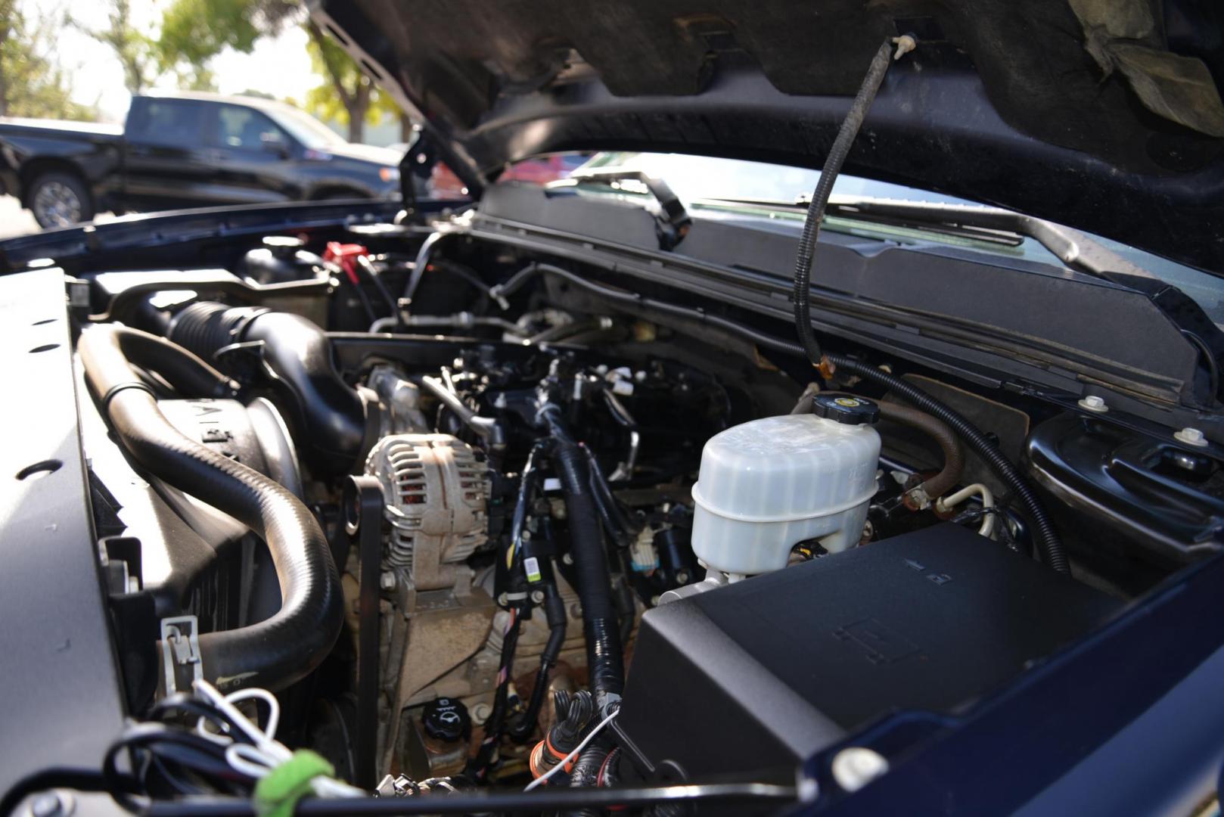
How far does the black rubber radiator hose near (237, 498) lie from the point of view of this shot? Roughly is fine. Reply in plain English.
98 cm or so.

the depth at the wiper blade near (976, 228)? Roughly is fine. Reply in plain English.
The wiper blade near (976, 228) sits about 122 cm away.

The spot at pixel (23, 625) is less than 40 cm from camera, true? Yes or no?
no

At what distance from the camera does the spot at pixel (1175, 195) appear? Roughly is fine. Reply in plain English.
The camera is 100 cm from the spot at pixel (1175, 195).

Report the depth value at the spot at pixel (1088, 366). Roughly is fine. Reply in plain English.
99 cm.

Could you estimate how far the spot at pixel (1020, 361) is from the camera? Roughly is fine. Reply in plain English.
It's about 102 cm away.

